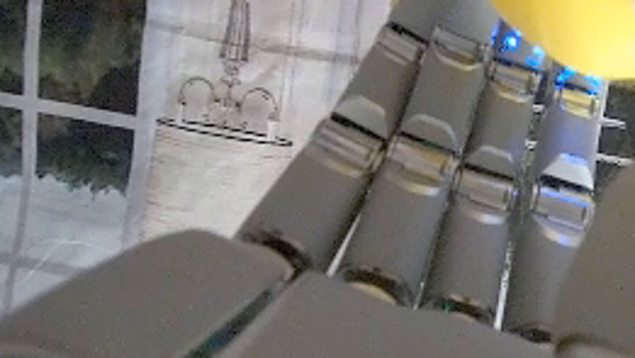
[request] Estimate the camera's range to the surface at <332, 98>. Answer in a sentence.
[reply] That's 48.0 centimeters.
[request] I need the actual distance from the surface at <32, 237> to the surface at <332, 98>, not the on-screen one. Tell me briefly.
[reply] Close to 27.6 centimeters.
[request] How far away from the viewer does the surface at <147, 88> sit? Tell me briefly.
[reply] Roughly 52.4 centimeters.
